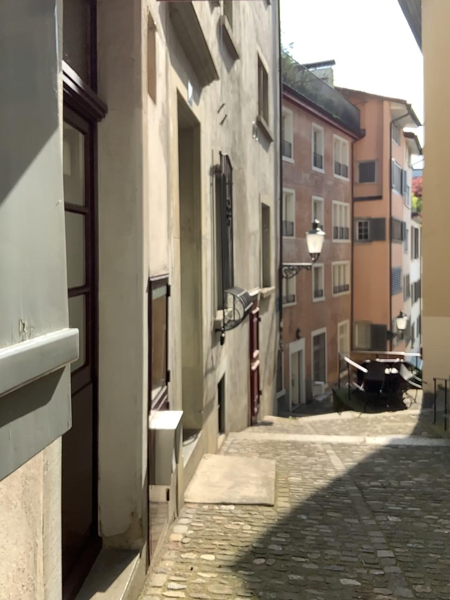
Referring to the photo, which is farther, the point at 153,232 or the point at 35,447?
the point at 153,232

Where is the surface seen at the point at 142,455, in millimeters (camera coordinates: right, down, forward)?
(-412, 781, 2995)

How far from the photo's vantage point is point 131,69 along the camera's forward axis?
2.82 meters

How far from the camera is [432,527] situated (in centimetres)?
387

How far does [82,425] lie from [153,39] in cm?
205

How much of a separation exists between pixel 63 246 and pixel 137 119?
1.73m

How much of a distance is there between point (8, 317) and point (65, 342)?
0.23m

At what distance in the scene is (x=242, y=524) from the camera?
3805 mm

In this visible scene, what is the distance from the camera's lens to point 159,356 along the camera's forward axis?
3.61 m

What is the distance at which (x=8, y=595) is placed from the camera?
1.34 metres

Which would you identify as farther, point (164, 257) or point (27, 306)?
point (164, 257)

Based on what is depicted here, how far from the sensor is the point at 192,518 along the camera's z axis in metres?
3.91

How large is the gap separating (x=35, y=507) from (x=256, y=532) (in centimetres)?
245

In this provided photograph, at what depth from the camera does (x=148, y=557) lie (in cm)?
312

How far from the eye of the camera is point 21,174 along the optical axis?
114 cm

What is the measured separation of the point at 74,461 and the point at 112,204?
3.98 feet

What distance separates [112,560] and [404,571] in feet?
5.13

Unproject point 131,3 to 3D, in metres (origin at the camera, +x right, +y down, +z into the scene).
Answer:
(-0.44, -1.41, 2.77)

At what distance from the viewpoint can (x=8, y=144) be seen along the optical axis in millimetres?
1086

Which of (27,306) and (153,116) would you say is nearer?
(27,306)

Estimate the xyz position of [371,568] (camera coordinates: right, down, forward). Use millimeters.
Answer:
(794, 1452, 3248)
